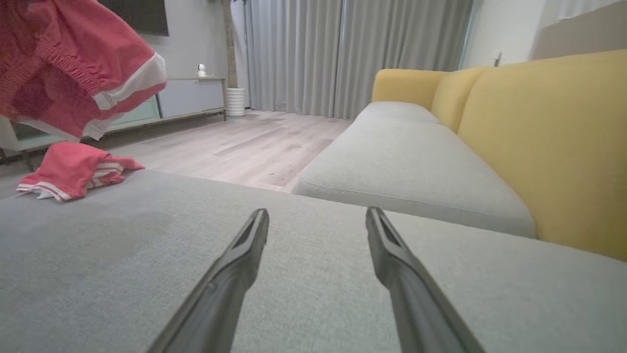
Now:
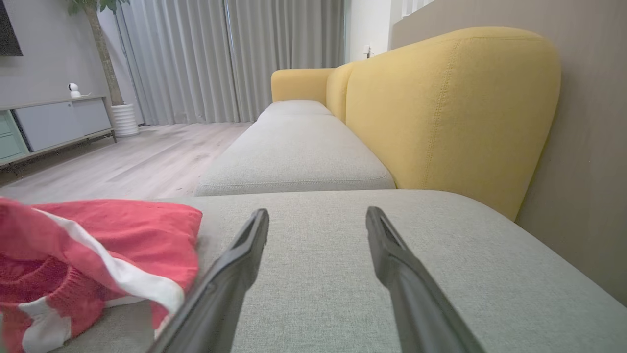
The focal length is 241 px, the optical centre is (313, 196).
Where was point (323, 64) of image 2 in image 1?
[434, 67]
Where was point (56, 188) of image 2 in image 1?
[173, 152]
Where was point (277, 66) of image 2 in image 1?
[383, 65]
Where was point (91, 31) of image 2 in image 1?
[223, 19]
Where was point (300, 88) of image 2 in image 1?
[405, 90]
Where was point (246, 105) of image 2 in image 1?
[343, 101]
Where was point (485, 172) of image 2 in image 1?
out of view
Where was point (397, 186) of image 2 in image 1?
[538, 235]
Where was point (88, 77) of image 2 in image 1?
[213, 60]
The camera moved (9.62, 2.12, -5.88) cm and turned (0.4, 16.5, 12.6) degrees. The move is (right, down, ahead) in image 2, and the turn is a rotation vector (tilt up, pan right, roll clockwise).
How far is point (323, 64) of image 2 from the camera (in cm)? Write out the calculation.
In image 1: (434, 67)
Lens distortion: small
Corrected for the turn = (434, 67) rotated by (-0.4, -16.5, -12.6) degrees = (329, 65)
Shift in x = 329 − 323 = 6 px, too small to triangulate
Depth ≈ 338.5 cm
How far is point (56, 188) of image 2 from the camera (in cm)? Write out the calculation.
In image 1: (173, 152)
Lens distortion: too large to triangulate
Depth ≈ 148.4 cm
